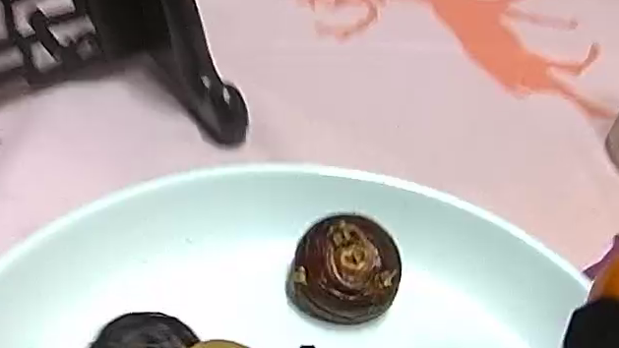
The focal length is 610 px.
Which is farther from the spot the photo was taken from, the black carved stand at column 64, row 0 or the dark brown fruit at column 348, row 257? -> black carved stand
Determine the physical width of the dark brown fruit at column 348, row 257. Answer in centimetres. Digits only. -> 3.8
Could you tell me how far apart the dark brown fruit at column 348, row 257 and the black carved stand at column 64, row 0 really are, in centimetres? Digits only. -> 19.5
